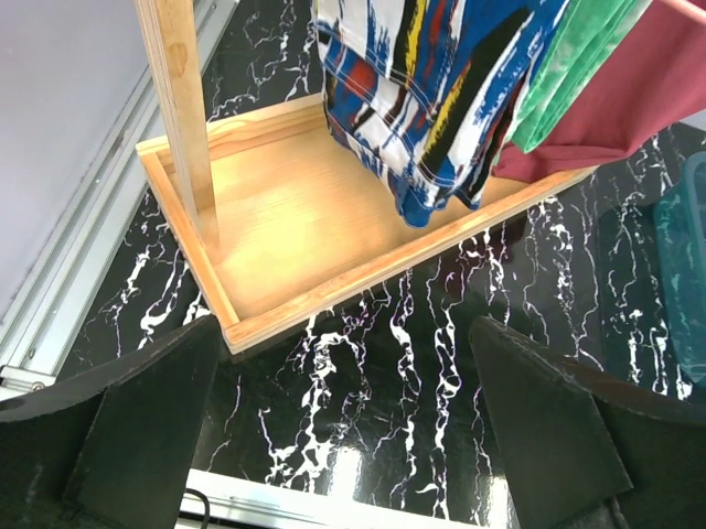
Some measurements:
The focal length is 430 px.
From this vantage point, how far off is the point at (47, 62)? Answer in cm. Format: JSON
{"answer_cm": 39.1}
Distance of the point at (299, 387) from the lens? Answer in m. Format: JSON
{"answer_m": 0.439}
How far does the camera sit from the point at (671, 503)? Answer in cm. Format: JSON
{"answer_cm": 6.1}
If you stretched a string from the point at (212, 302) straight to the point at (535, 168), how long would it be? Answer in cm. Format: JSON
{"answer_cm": 46.3}
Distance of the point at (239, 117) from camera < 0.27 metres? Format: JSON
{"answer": false}
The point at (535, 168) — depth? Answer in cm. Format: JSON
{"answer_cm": 59.4}
